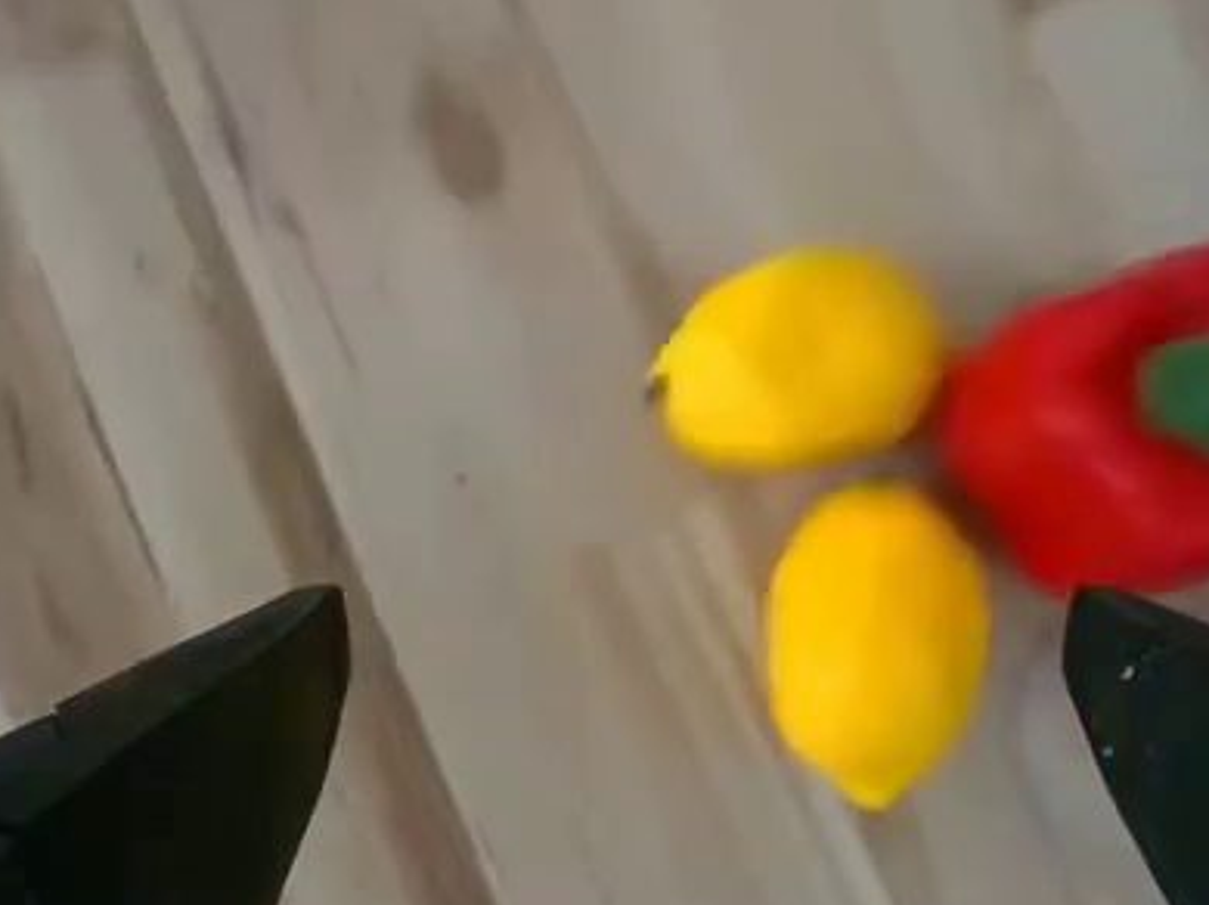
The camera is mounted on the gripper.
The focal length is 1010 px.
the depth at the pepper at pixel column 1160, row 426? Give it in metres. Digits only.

0.19

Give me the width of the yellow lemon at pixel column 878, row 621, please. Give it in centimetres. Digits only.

5

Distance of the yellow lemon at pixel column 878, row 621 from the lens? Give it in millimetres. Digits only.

211

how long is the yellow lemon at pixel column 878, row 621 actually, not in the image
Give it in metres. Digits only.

0.07

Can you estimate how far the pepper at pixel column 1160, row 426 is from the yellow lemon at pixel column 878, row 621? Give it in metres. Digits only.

0.07

